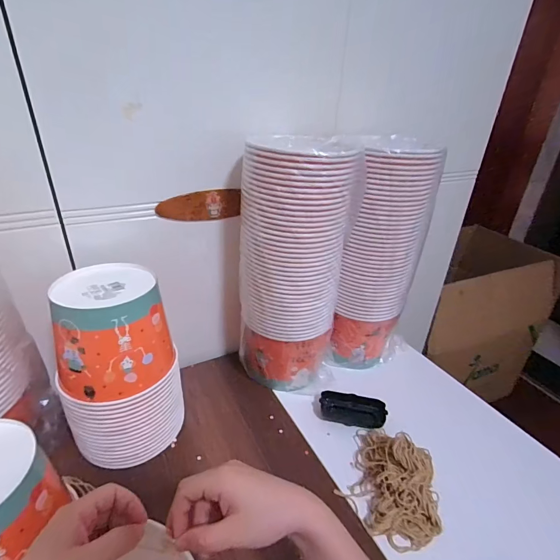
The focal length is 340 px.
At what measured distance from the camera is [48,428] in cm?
51.3

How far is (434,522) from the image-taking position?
1.475 ft

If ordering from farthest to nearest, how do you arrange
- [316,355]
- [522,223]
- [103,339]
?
[522,223] → [316,355] → [103,339]

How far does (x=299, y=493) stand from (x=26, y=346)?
405 millimetres

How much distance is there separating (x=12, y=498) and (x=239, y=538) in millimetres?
223

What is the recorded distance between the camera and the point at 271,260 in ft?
1.655

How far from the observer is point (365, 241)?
0.559 m

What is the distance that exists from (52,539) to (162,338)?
258mm

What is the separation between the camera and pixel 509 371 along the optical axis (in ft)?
4.688

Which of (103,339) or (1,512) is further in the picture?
(103,339)

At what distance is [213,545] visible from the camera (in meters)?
0.278

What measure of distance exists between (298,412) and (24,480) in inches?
15.50

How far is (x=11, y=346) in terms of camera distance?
429 mm

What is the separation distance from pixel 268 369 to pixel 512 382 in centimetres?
132.9

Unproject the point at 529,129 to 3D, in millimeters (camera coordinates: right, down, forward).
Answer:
(923, -556, 1281)

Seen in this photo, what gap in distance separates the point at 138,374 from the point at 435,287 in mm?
888

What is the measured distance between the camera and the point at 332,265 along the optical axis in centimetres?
53.0

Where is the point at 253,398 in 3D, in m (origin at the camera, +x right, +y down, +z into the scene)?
(-0.049, 0.215, 0.630)

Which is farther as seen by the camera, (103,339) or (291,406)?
(291,406)

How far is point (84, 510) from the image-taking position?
264 millimetres

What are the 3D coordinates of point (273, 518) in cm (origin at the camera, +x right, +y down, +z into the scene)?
(-0.5, 19.8, 28.9)

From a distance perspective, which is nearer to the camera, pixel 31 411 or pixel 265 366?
pixel 31 411

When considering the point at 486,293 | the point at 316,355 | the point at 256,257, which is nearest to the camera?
the point at 256,257
